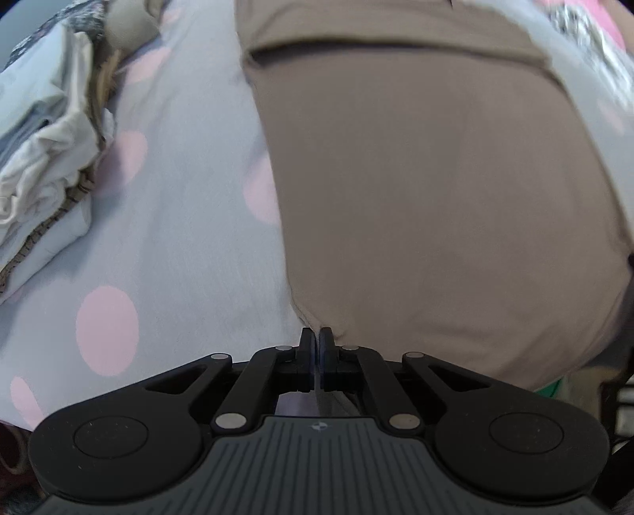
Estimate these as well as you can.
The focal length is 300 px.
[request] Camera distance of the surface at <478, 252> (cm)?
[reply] 18.8 cm
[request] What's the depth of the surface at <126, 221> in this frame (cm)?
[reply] 19.8 cm
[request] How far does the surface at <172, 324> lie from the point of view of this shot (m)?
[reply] 0.181 m
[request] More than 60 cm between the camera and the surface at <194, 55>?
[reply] no
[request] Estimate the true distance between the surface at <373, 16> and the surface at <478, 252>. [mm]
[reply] 303 mm
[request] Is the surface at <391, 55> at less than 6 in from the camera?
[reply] no
